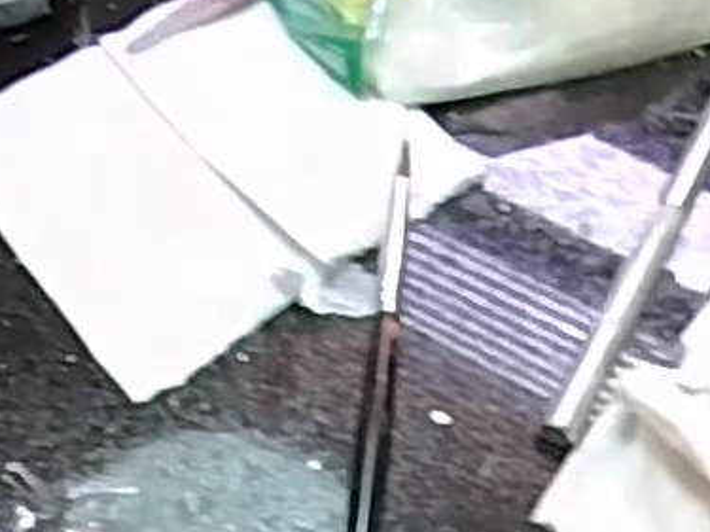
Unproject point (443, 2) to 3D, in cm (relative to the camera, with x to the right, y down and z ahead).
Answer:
(2.1, -6.4, 30.9)

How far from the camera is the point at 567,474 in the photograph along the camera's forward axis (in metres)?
0.260

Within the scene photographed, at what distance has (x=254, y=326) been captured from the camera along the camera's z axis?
0.909 ft

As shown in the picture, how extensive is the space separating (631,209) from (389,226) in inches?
2.30

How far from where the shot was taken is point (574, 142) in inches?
12.47

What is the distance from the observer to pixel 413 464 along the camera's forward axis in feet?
0.855

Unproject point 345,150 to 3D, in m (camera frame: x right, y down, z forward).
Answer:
(-0.003, -0.028, 0.302)

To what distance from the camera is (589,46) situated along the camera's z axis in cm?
31.8

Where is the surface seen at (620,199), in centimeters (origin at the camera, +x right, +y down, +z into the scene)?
(6.2, -1.5, 30.3)

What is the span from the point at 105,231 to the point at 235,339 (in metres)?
0.042

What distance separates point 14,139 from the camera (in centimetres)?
30.2

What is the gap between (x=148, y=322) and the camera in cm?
27.4

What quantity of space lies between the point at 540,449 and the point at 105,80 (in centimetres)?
14.3

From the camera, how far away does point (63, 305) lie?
0.276 metres

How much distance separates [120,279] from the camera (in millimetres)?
281
